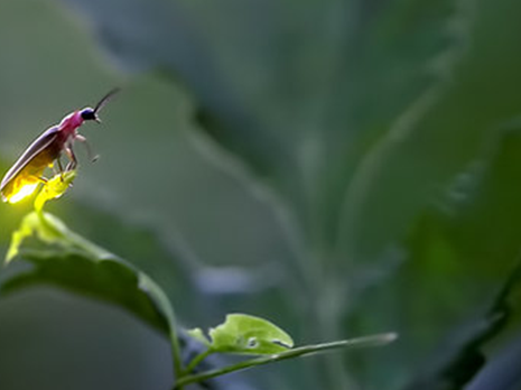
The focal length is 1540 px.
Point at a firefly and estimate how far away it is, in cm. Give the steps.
Position in the image: (49, 152)
Opposite edges: (1, 198), (117, 89)
Size in the image = sqrt((117 - 1)**2 + (198 - 89)**2) = 159 px
Actual size ~ 1.4 cm
Distance = focal length * actual size / size in the image = 1540 * 1.4 / 159 = 13.6 cm
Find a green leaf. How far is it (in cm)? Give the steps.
Position in the image: (86, 274)
Opposite edges: (15, 240), (171, 312)
Size in the image = sqrt((171 - 15)**2 + (312 - 240)**2) = 172 px
Actual size ~ 1.6 cm
Distance = focal length * actual size / size in the image = 1540 * 1.6 / 172 = 14.3 cm
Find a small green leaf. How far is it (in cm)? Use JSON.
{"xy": [249, 336], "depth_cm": 12.3}
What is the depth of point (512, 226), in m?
0.152
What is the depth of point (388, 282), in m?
0.160
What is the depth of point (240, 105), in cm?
17.5
